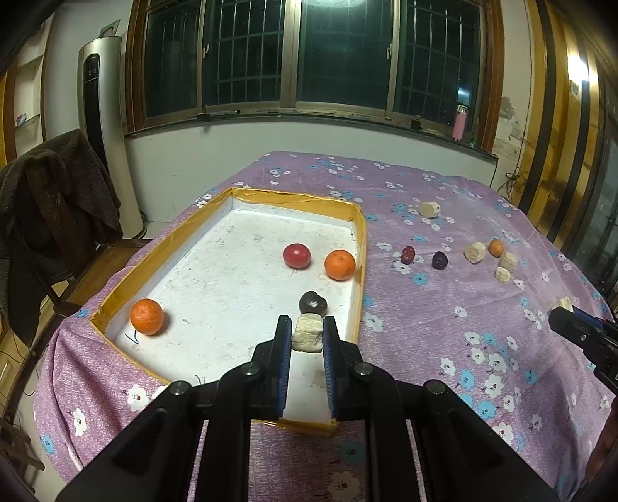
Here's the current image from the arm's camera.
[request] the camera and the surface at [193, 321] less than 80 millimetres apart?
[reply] No
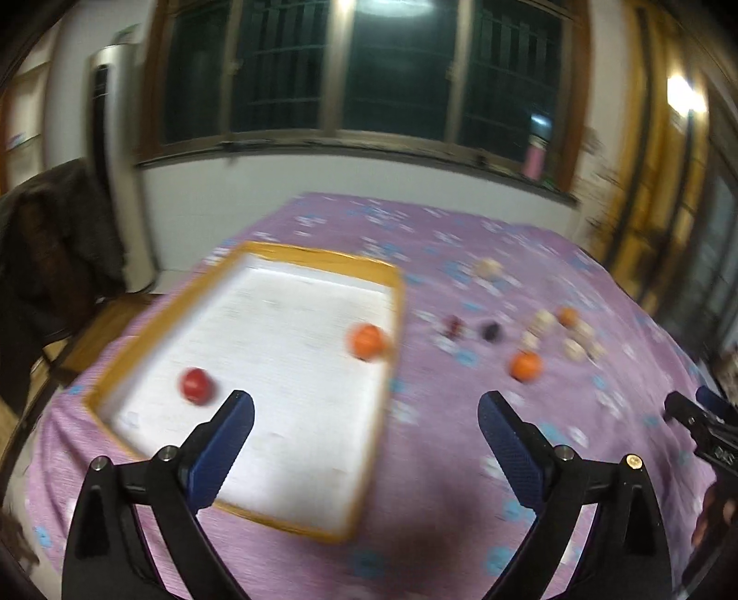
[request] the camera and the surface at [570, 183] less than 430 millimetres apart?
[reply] No
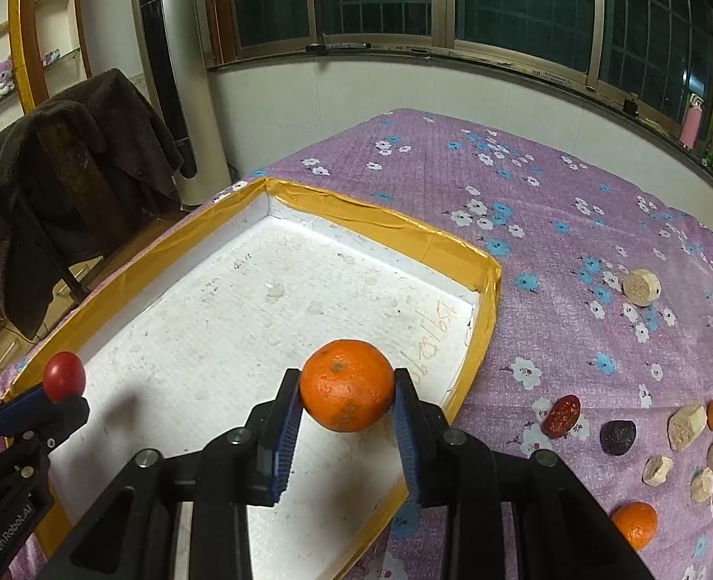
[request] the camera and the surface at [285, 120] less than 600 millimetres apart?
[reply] No
